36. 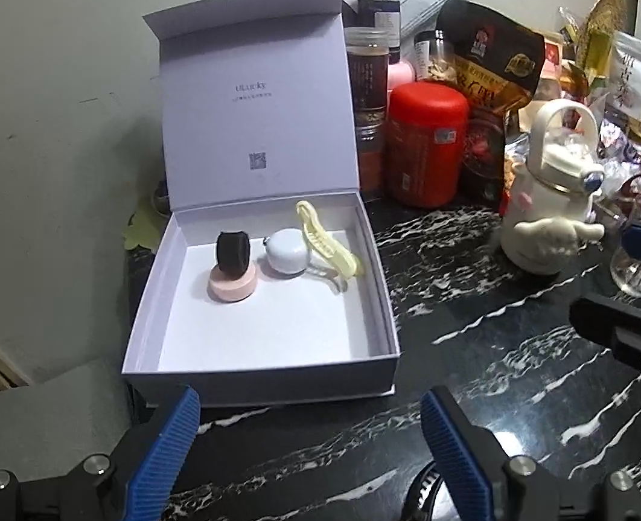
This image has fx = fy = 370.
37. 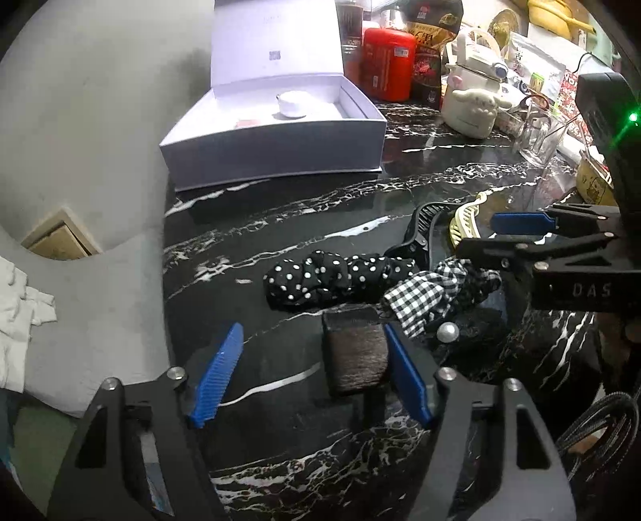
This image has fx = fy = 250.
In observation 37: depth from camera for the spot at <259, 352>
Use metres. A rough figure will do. ~0.14 m
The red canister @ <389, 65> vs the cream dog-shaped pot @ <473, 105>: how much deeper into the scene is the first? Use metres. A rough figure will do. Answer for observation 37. ~0.08 m
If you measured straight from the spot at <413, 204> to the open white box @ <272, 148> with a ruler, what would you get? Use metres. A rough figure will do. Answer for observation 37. ~0.14 m
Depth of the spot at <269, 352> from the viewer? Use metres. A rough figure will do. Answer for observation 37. ~0.14 m
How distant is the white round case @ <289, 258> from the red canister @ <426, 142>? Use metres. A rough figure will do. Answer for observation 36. ~0.21 m
